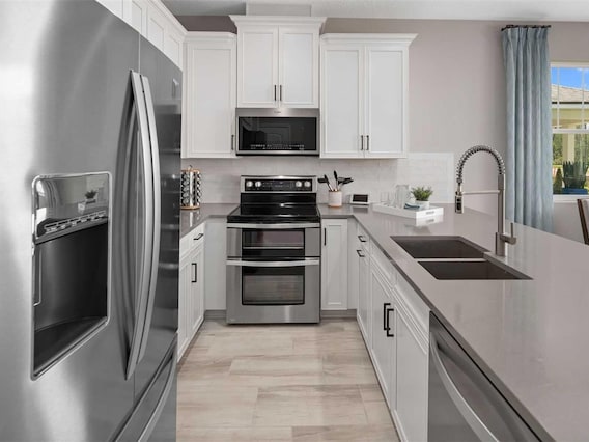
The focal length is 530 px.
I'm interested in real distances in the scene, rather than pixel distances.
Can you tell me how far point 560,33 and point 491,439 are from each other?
16.8 ft

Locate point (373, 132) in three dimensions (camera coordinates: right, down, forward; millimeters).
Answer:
(685, -765, 4600)

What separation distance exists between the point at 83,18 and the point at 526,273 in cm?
154

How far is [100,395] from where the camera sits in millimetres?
1074

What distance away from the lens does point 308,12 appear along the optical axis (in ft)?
15.3

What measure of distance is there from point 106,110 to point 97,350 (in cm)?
47

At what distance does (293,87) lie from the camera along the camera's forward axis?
4.55 m

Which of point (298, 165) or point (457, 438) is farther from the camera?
point (298, 165)

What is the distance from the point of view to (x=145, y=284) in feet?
4.09

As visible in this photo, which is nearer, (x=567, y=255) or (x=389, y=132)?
(x=567, y=255)

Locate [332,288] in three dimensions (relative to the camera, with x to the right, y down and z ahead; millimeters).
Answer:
(303, 543, 4272)

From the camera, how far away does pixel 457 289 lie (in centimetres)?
161

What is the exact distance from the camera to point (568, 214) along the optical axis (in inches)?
205

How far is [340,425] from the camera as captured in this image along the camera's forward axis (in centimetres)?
254

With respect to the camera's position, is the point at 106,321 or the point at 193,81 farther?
the point at 193,81

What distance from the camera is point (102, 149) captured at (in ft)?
3.38

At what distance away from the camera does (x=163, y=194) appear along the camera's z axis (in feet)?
4.96

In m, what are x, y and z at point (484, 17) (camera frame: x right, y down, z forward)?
(1.77, -1.89, 4.93)

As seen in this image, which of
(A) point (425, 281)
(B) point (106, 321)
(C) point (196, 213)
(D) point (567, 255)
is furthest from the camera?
(C) point (196, 213)

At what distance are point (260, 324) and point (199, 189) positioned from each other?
1.30 meters

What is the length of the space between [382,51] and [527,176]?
183 cm

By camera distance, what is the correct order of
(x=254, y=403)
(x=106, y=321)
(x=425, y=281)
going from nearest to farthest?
(x=106, y=321)
(x=425, y=281)
(x=254, y=403)

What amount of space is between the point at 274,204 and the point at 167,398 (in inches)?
127
